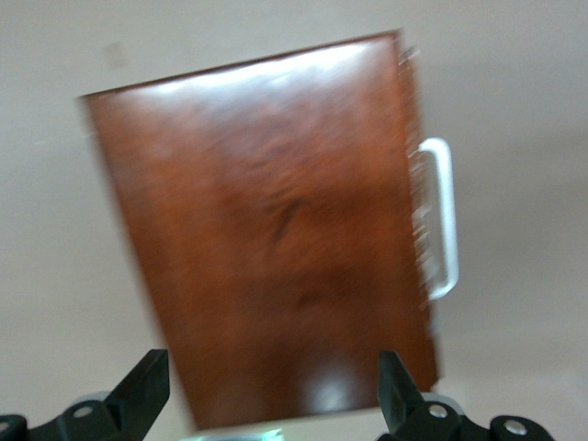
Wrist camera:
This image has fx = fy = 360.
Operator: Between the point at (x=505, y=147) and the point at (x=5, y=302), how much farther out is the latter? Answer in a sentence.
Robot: The distance from the camera to the point at (x=5, y=302) minus the distance to the point at (x=505, y=147) comes out to 8.5 centimetres.
